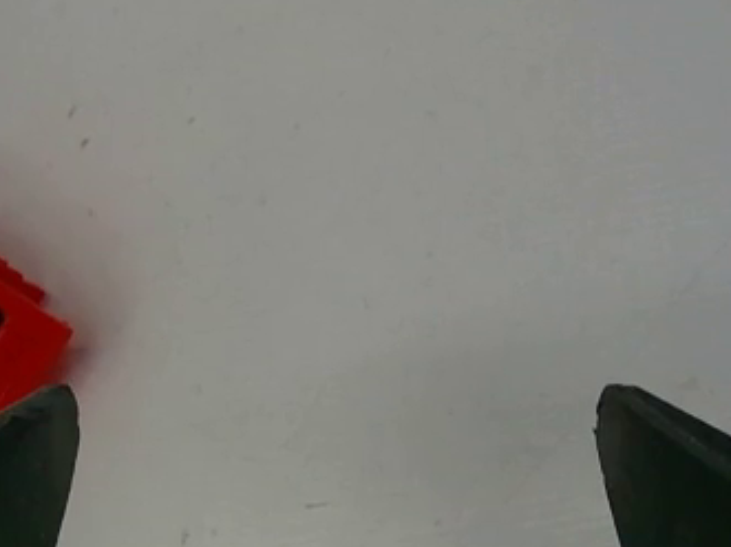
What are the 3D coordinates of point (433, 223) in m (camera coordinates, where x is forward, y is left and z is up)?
(0.371, -0.029, 0.021)

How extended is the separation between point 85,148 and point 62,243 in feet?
0.18

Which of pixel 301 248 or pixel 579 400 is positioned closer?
pixel 579 400

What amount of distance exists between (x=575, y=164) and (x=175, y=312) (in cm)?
19.3

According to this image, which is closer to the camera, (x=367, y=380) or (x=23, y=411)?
(x=23, y=411)

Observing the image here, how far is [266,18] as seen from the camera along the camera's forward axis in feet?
1.47

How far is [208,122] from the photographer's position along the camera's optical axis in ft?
1.44

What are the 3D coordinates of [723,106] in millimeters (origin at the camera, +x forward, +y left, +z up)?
(340, -139, 65)

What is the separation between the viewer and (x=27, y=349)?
15.14 inches

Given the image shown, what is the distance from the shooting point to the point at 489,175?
37.0cm

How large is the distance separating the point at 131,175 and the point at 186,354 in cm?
10.7

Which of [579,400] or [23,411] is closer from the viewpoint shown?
[23,411]

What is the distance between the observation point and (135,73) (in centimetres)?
46.9

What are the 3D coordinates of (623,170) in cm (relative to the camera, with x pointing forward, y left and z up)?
(34.6, -10.2, 4.1)

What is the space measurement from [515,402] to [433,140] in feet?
0.41

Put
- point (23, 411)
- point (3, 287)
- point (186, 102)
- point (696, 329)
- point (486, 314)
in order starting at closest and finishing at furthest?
point (23, 411)
point (696, 329)
point (486, 314)
point (3, 287)
point (186, 102)

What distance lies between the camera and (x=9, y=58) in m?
0.52

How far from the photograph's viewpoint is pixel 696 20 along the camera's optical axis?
1.171ft

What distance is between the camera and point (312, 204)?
0.40 meters

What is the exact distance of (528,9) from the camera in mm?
391

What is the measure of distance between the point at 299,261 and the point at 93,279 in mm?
115

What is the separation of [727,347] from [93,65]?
361mm

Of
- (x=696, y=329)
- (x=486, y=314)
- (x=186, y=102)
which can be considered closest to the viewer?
(x=696, y=329)
